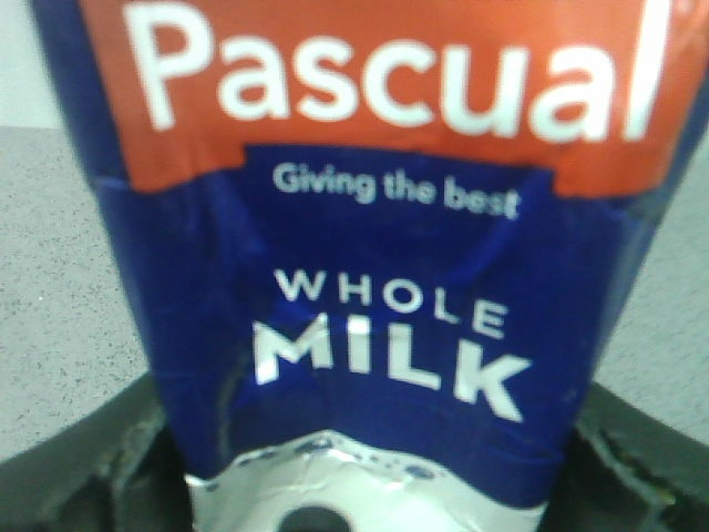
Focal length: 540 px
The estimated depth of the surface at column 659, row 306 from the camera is 36.7 cm.
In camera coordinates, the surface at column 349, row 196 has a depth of 6.2 cm.
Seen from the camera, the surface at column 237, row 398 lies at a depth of 8.3 cm.
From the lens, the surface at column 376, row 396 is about 8.1 cm away.
